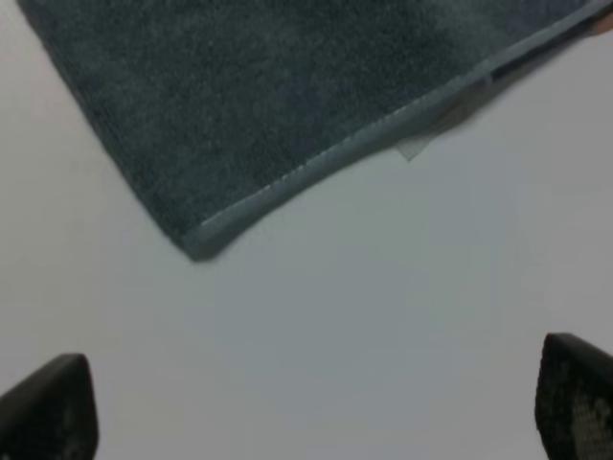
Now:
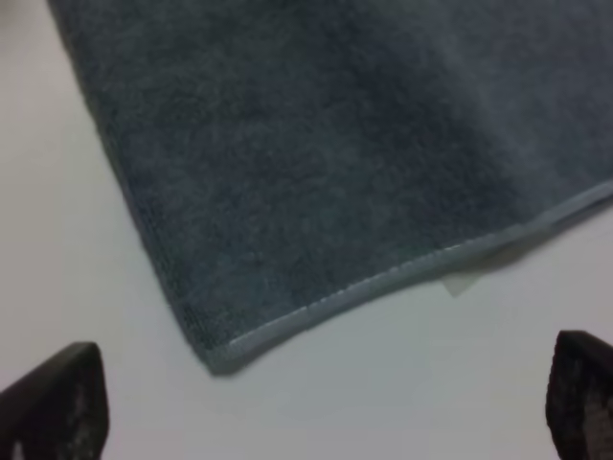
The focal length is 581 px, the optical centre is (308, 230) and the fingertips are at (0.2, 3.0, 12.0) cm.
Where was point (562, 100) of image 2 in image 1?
out of view
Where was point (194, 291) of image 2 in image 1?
[159, 182]
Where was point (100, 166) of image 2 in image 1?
[49, 76]
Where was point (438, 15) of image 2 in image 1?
out of view
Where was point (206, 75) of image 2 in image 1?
out of view
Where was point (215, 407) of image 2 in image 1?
[198, 289]
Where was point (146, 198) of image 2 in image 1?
[97, 101]
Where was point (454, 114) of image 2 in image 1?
out of view
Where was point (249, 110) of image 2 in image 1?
[184, 4]
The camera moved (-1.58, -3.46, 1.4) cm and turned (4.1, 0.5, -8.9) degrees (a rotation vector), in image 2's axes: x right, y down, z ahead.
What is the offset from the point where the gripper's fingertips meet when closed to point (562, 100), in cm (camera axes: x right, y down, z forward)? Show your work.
Match in image 1: out of view, so can't triangulate
Depth ~ 26.5 cm
Right of the camera ~ 11.4 cm
Down from the camera ~ -5.9 cm
From the fingertips = (right, down, depth) - fingertips = (11.4, -5.9, 26.5) - (0.2, 3.0, 12.0) = (11.2, -8.9, 14.5) cm
Between the fingers? no
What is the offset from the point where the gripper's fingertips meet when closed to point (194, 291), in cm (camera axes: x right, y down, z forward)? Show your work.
Match in image 1: (159, 182)
Lens distortion: small
Without the rotation = (159, 182) rotated by (-4.1, -0.5, 8.9) degrees = (160, 201)
Parallax in y = 201 - 291 = -90 px
Pixels from centre = 201 - 230 = -29 px
Depth = (focal length * move down - pixels from centre * move ahead) / parallax = (581 * (-3.46) - (-29) * 1.4) / (-90) = (-2010.26 - (-40.6)) / (-90) = -1969.66 / (-90) = 21.9 cm
Right of the camera = (x - centre x) * depth / focal length = (194 - 308) * 21.9 / 581 = -4.3 cm
Down from the camera = (y - centre y) * depth / focal length = (291 - 230) * 21.9 / 581 = 2.3 cm
From the fingertips = (right, down, depth) - fingertips = (-4.3, 2.3, 21.9) - (0.2, 3.0, 12.0) = (-4.5, -0.7, 9.9) cm
Between the fingers? no
